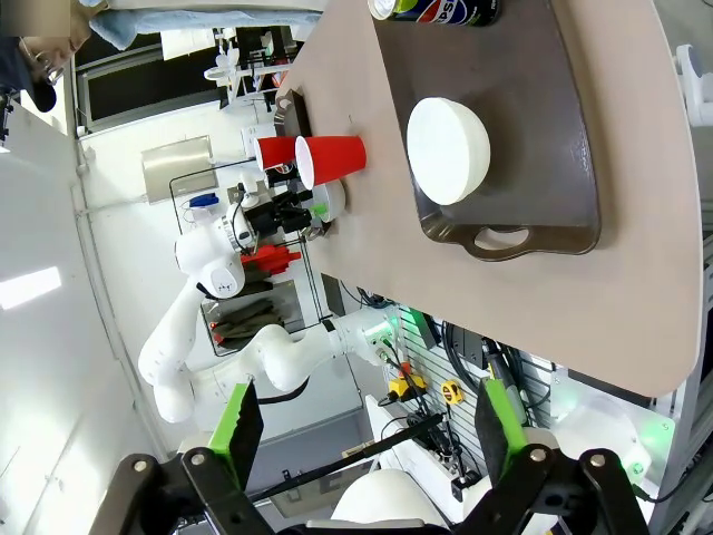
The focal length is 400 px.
**Question:** Camera-frame coordinates of the red cup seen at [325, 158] (x right, y down, z forward), in millimetres?
**Answer:** (-61, -199, 662)

